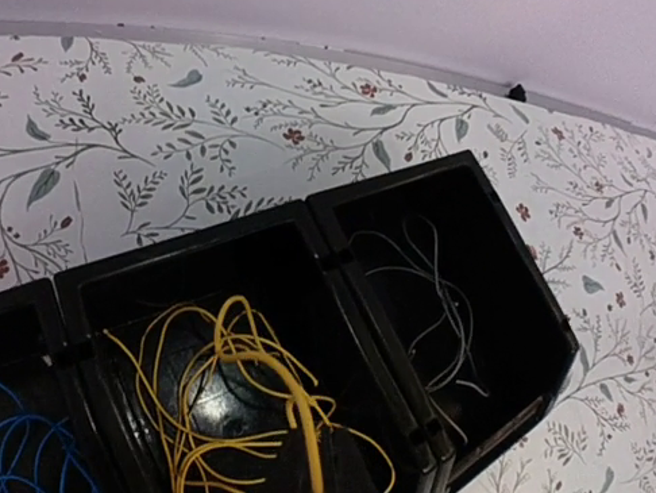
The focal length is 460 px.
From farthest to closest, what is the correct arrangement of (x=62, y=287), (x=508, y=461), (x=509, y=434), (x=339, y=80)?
(x=339, y=80) > (x=508, y=461) > (x=509, y=434) > (x=62, y=287)

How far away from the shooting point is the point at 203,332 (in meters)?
0.249

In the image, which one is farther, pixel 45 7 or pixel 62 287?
pixel 45 7

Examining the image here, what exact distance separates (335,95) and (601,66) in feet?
1.175

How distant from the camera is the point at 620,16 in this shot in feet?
1.270

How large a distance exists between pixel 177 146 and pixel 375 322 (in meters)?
0.184

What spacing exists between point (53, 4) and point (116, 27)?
0.063 m

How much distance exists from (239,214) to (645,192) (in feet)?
1.663

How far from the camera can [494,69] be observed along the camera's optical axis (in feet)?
1.521

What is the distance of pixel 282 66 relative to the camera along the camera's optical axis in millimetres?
357

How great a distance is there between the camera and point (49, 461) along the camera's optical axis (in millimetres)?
192

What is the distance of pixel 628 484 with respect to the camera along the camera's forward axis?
311 mm

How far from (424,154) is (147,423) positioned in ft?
0.940

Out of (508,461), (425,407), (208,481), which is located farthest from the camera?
(508,461)

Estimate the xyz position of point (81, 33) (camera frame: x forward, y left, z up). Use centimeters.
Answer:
(31.0, 20.2, 17.1)

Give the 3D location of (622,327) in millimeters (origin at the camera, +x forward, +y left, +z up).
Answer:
(378, -283, -83)

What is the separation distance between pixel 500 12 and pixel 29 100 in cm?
41.7

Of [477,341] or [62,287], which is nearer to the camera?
[62,287]

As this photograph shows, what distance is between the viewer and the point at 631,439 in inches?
13.01

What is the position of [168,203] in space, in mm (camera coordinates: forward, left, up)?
(278, 101, 26)

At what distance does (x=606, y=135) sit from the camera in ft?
1.656

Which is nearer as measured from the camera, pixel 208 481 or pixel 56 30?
pixel 208 481

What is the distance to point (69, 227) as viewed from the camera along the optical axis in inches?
9.78
